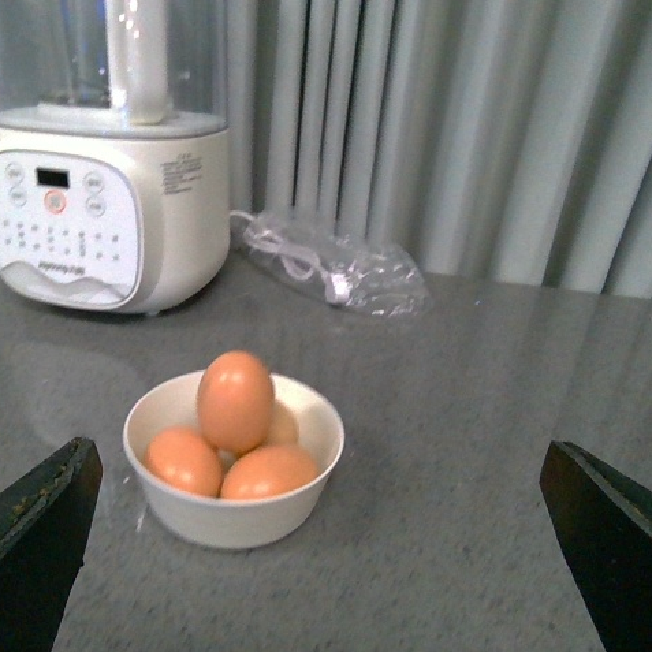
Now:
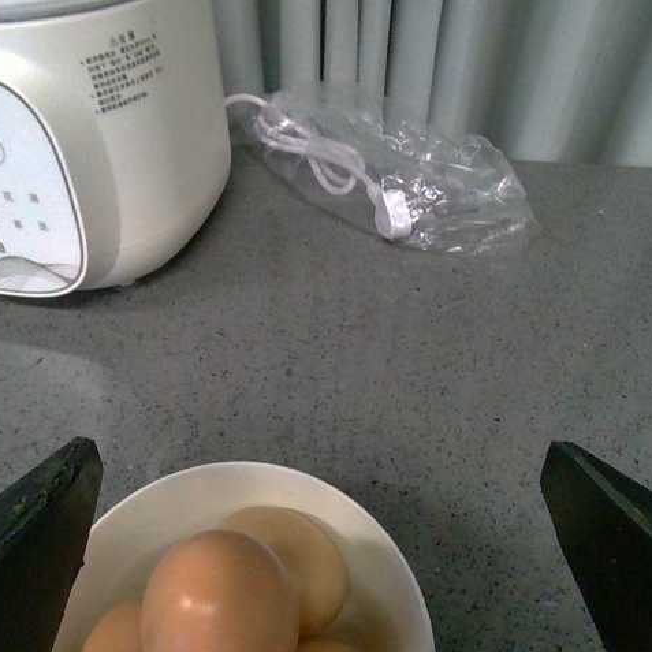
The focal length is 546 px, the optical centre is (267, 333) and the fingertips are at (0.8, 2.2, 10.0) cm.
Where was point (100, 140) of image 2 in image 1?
[162, 210]
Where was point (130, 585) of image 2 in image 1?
[168, 427]
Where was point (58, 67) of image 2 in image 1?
[148, 165]
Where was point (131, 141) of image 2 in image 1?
[177, 215]
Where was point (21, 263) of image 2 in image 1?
[92, 283]
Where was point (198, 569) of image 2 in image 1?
[231, 362]
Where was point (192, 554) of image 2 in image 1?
[227, 358]
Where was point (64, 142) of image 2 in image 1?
[143, 206]
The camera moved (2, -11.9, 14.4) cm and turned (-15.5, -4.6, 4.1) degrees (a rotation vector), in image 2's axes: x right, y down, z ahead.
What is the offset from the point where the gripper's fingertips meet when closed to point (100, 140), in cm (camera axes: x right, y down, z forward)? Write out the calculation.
In image 1: (162, 210)
Lens distortion: small
Without the rotation = (162, 210) rotated by (15.5, 4.6, -4.1) degrees = (184, 51)
Shift in y = 51 - 140 = -89 px
Pixels from centre = 51 - 333 = -282 px
Depth = (focal length * move down - pixels from centre * move ahead) / shift = (546 * (-11.9) - (-282) * 14.4) / (-89) = (-6497.4 - (-4060.8)) / (-89) = -2436.6 / (-89) = 27.4 cm
Right of the camera ≈ -8.5 cm
Down from the camera ≈ -9.8 cm
Offset = (right, down, depth) - fingertips = (-8.5, -9.8, 27.4) - (0.8, 2.2, 10.0) = (-9.3, -12.0, 17.4) cm
Between the fingers? no
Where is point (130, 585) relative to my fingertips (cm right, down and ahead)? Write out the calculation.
In image 1: (168, 427)
Lens distortion: small
Without the rotation = (168, 427) rotated by (15.5, 4.6, -4.1) degrees = (215, 283)
Shift in y = 283 - 585 = -302 px
Pixels from centre = 283 - 333 = -50 px
Depth = (focal length * move down - pixels from centre * move ahead) / shift = (546 * (-11.9) - (-50) * 14.4) / (-302) = (-6497.4 - (-720)) / (-302) = -5777.4 / (-302) = 19.1 cm
Right of the camera = (x - centre x) * depth / focal length = (130 - 267) * 19.1 / 546 = -4.8 cm
Down from the camera = (y - centre y) * depth / focal length = (585 - 333) * 19.1 / 546 = 8.8 cm
Offset = (right, down, depth) - fingertips = (-4.8, 8.8, 19.1) - (0.8, 2.2, 10.0) = (-5.6, 6.6, 9.1) cm
Between the fingers? no
